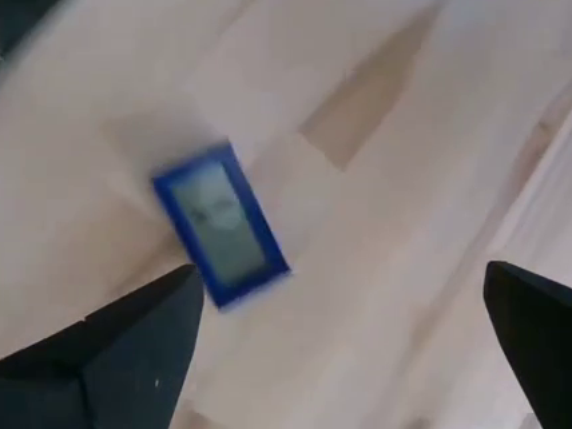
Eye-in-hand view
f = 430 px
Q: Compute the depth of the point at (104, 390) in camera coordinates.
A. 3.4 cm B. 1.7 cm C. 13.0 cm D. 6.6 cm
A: D
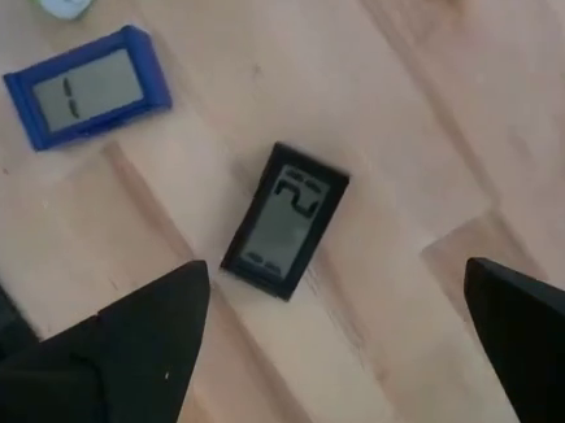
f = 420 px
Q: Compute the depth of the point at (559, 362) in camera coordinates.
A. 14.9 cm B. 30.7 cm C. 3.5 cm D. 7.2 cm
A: D
